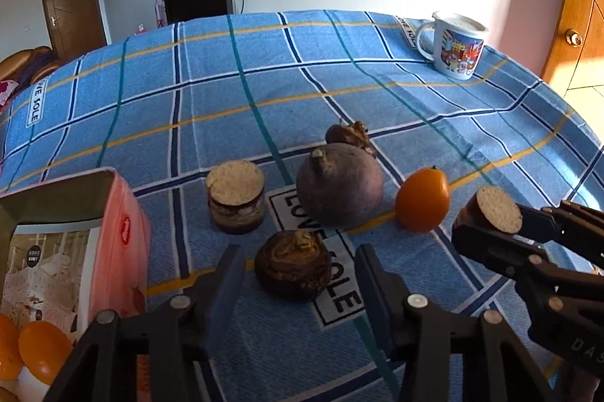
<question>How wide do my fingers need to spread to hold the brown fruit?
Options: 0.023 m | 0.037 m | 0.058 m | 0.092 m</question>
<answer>0.037 m</answer>
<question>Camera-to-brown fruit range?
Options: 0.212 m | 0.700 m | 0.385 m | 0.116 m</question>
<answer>0.116 m</answer>
